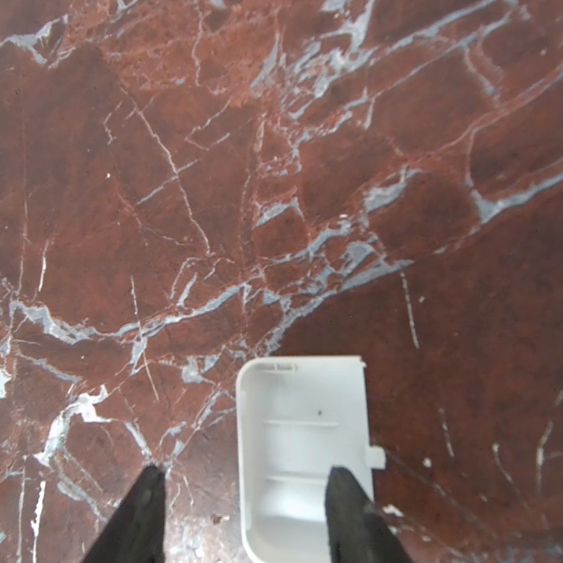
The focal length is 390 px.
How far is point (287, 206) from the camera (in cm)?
13.2
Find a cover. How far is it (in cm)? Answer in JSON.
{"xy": [300, 422], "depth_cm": 11.7}
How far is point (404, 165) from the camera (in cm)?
12.1
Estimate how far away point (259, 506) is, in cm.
11.7
